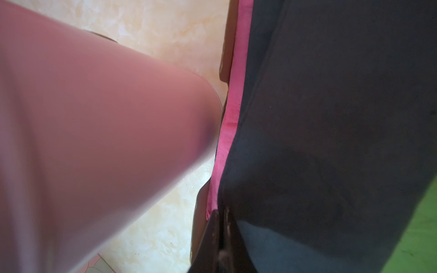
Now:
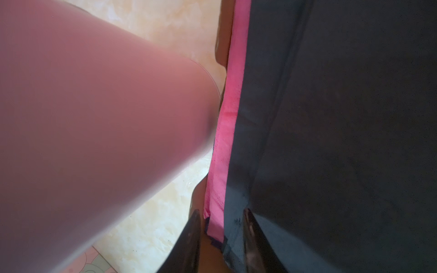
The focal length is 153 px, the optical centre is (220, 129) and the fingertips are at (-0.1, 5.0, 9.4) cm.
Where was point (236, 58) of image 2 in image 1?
[237, 76]
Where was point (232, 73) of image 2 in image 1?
[233, 88]
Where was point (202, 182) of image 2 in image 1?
[206, 185]
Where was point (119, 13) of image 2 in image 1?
[129, 30]
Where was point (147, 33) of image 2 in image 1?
[155, 48]
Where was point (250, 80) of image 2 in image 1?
[248, 94]
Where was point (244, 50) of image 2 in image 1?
[244, 70]
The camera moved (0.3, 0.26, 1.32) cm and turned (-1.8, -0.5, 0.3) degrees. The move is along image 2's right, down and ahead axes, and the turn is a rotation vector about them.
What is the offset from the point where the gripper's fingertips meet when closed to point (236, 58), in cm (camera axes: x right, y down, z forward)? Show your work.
Match in image 1: (237, 76)
Lens distortion: small
Corrected for the turn = (237, 76) rotated by (1.8, 0.5, -0.3) degrees = (238, 70)
Disparity in y = 70 - 58 = 12 px
Pixels from centre = 70 - 129 = -59 px
Depth = (focal length * move down - pixels from centre * move ahead) / disparity = (153 * 0.26 - (-59) * 1.32) / 12 = (39.78 - (-77.88)) / 12 = 117.66 / 12 = 9.8 cm
Right of the camera: about 1.0 cm
Down from the camera: about -4.3 cm
From the fingertips = (right, down, depth) - fingertips = (1.0, -4.3, 9.8) - (-0.1, 5.0, 9.4) = (1.1, -9.3, 0.4) cm
Is that point where the fingertips would close? no
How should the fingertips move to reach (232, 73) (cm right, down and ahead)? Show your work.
Match in image 1: (233, 88)
Lens distortion: small
Corrected for the turn = (233, 88) rotated by (1.8, 0.5, -0.3) degrees = (234, 83)
Disparity in y = 83 - 73 = 10 px
Pixels from centre = 83 - 129 = -46 px
Depth = (focal length * move down - pixels from centre * move ahead) / disparity = (153 * 0.26 - (-46) * 1.32) / 10 = (39.78 - (-60.72)) / 10 = 100.5 / 10 = 10.1 cm
Right of the camera: about 0.8 cm
Down from the camera: about -3.5 cm
From the fingertips = (right, down, depth) - fingertips = (0.8, -3.5, 10.1) - (-0.1, 5.0, 9.4) = (0.9, -8.5, 0.7) cm
Is that point where the fingertips would close? no
